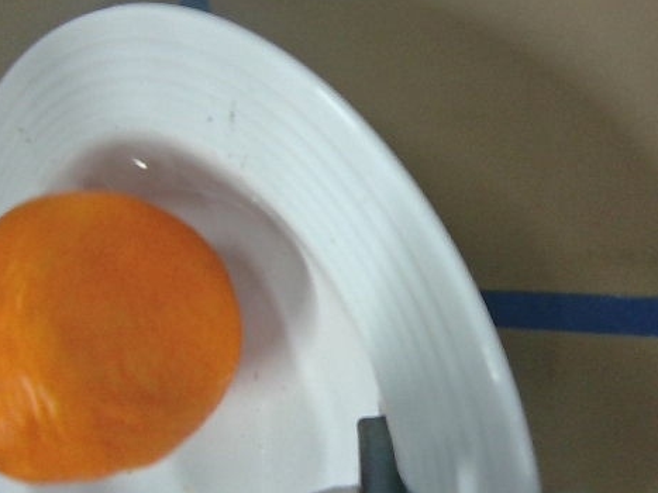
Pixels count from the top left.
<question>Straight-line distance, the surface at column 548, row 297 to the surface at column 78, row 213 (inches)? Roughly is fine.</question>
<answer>Estimated: 5 inches.</answer>
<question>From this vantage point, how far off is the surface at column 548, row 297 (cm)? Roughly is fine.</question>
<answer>Roughly 15 centimetres.</answer>
